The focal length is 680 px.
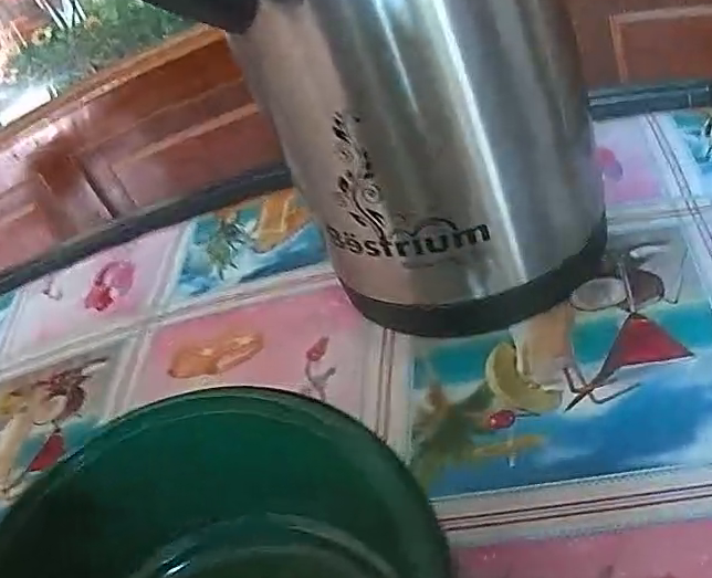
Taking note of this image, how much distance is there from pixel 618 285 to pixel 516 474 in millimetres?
99

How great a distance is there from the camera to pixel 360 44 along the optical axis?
0.21 m

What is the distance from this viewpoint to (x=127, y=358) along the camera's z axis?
13.92 inches

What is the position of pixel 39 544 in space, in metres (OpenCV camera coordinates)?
(-0.111, 0.080, 0.204)

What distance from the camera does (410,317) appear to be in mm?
276

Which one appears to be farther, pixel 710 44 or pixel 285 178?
pixel 710 44

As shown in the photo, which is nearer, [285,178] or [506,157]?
[506,157]

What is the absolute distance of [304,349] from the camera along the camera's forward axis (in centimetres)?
30.3

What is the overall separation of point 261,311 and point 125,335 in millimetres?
90

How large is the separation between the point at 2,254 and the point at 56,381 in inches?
43.24

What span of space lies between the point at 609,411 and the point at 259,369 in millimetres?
155

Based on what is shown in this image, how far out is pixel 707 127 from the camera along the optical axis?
0.33 meters

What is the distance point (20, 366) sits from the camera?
399mm

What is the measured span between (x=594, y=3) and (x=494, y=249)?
85.3 cm

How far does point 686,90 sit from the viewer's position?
359 millimetres

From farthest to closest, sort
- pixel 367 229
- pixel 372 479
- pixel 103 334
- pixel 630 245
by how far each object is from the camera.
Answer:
pixel 103 334
pixel 630 245
pixel 367 229
pixel 372 479

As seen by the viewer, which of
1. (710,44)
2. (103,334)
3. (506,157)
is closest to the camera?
(506,157)

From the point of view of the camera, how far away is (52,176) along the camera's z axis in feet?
3.86

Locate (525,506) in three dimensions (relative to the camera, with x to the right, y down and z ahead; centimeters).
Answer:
(5.5, 6.9, 20.6)

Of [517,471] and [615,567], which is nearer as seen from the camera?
[615,567]

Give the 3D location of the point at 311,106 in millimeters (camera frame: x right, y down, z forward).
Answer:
(-16, -64, 231)

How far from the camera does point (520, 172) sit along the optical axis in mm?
238

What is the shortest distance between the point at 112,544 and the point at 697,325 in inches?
9.14
